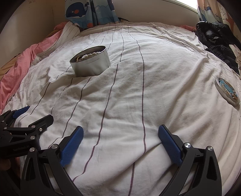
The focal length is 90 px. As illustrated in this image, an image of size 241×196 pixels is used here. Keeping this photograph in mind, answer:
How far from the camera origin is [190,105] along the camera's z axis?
0.370 feet

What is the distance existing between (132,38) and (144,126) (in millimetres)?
479

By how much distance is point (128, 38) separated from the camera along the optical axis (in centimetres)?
41.7

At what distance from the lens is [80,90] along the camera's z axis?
0.16 meters

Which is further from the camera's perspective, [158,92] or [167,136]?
[158,92]

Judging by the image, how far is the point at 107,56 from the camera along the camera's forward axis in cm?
19.9

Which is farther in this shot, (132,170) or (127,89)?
(127,89)

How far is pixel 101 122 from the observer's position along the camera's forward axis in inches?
4.81

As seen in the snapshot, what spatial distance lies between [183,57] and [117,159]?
293 mm

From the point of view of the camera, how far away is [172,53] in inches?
8.62

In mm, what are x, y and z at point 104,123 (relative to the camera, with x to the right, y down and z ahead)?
(-22, 30, 120)

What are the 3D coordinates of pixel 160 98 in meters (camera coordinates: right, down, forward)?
(0.060, -0.004, 0.132)

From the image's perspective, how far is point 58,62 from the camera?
243 millimetres

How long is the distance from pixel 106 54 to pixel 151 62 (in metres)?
0.10

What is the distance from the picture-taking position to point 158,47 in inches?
10.22

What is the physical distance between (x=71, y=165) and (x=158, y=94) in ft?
0.50

